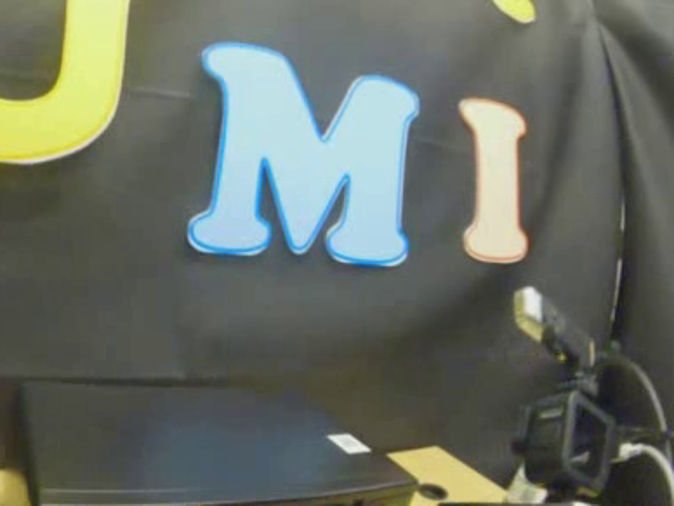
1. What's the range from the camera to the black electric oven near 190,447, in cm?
Somewhere near 44.0 cm.
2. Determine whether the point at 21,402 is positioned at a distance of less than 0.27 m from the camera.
no
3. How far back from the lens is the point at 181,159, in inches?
The camera is 26.3 in from the point at 181,159.
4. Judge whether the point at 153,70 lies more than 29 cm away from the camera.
yes
